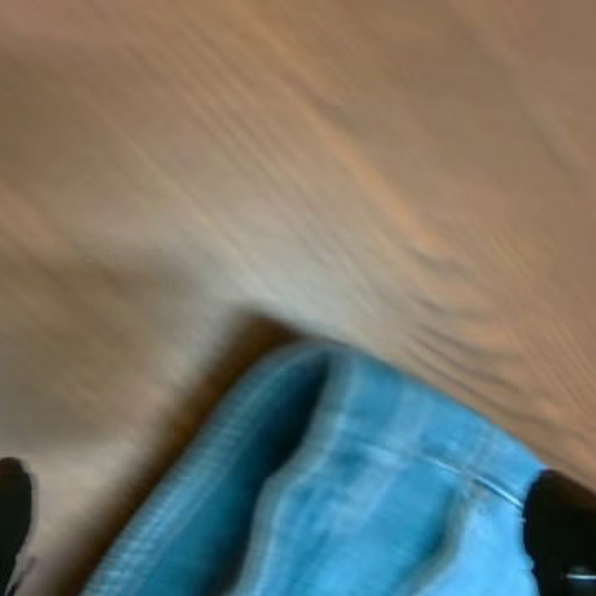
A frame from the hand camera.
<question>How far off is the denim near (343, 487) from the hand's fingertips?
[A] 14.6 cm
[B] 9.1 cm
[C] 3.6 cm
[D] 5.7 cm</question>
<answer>A</answer>
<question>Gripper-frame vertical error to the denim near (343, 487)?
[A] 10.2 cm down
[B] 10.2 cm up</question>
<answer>A</answer>
